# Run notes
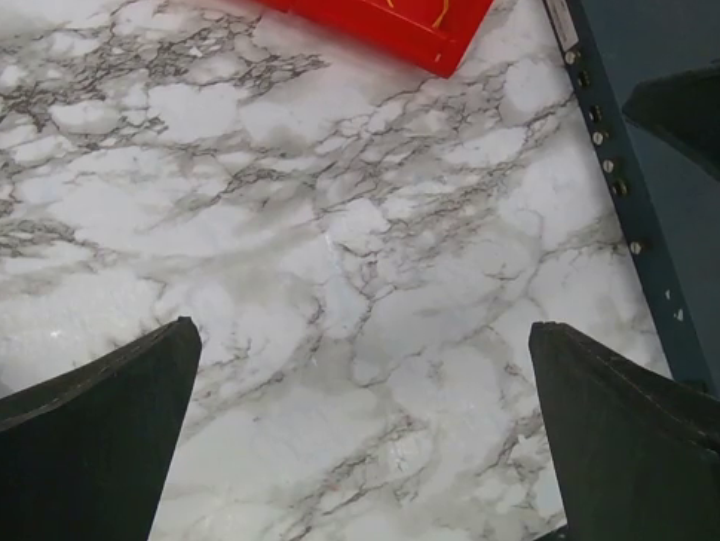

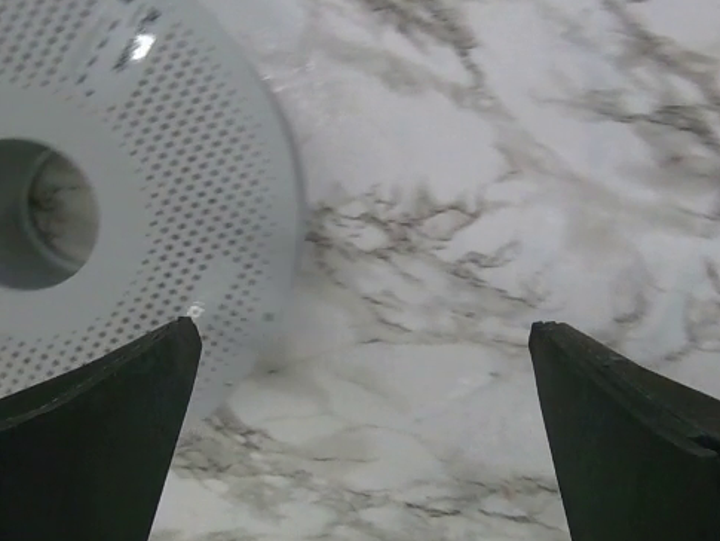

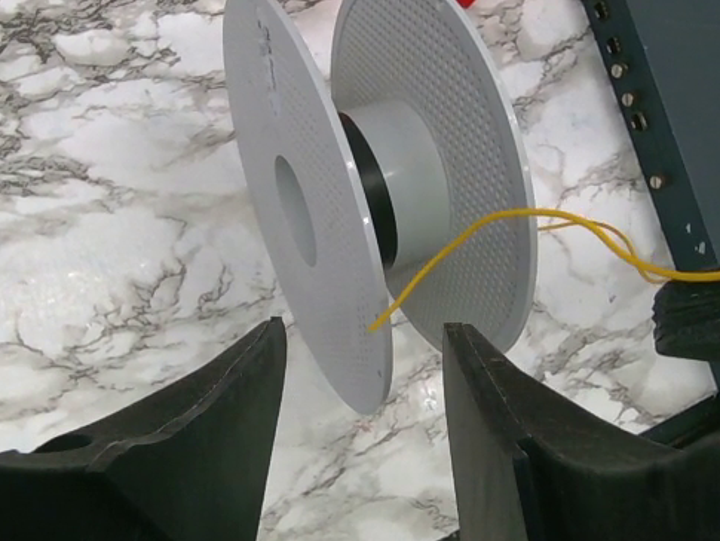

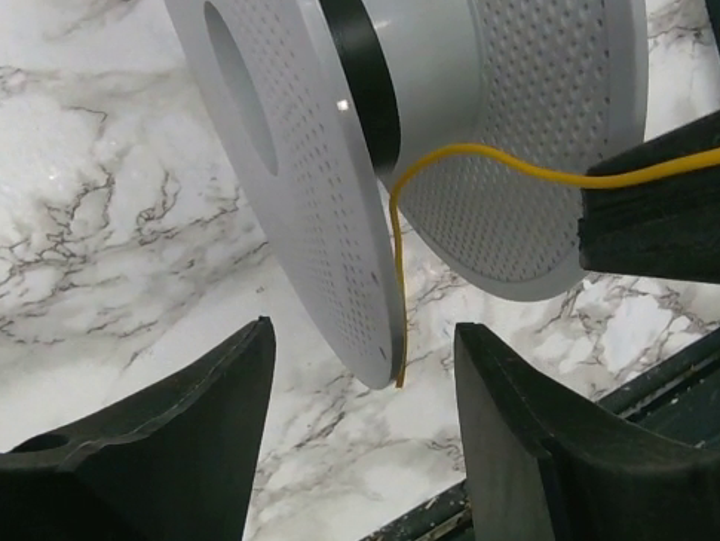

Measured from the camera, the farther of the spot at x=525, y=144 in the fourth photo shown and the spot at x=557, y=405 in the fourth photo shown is the spot at x=525, y=144 in the fourth photo shown.
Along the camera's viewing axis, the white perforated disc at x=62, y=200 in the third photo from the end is twenty-eight centimetres out.
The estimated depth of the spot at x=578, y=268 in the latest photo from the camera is sixteen centimetres.
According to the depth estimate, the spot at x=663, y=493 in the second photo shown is eight centimetres from the camera.
